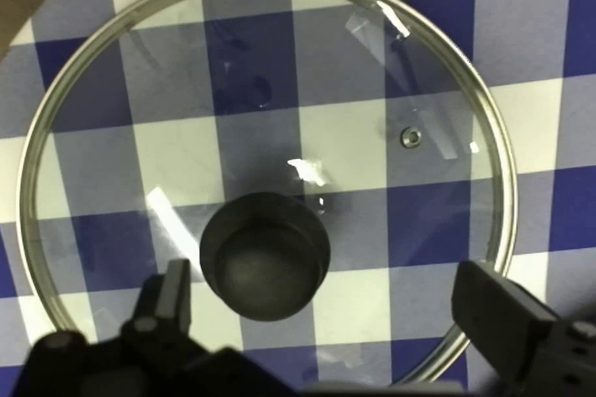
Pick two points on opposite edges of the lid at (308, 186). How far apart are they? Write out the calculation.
True size ≈ 23.8 cm
Opposite edges: (20, 186), (515, 186)
Size in pixels = 515 - 20 = 495 px
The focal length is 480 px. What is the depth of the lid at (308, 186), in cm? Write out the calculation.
Distance = focal length · true size / size in pixels = 480 · 23.8 / 495 = 23.1 cm
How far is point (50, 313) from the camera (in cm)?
26.0
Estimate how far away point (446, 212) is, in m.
0.235
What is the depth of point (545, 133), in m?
0.225
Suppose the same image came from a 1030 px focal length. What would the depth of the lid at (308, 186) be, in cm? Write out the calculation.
Distance = focal length · true size / size in pixels = 1030 · 23.8 / 495 = 49.5 cm
